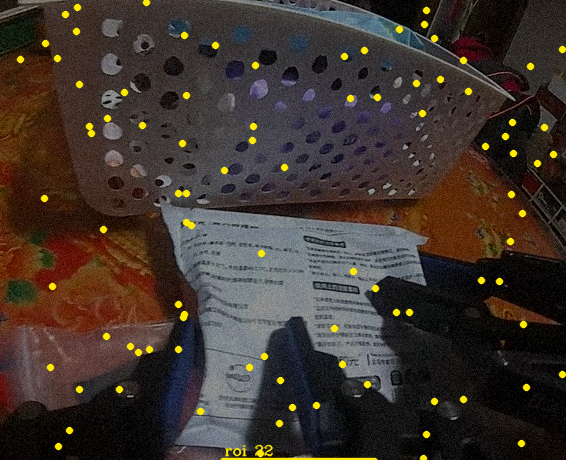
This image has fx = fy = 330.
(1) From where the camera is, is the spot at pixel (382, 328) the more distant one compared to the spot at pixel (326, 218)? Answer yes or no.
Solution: no
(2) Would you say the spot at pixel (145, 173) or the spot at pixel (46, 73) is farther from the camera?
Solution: the spot at pixel (46, 73)
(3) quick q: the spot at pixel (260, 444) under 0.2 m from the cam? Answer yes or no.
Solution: yes
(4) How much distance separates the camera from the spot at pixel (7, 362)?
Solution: 0.097 m
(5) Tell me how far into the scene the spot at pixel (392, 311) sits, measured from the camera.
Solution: 0.141 m
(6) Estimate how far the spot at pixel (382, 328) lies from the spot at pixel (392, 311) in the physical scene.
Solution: 0.010 m
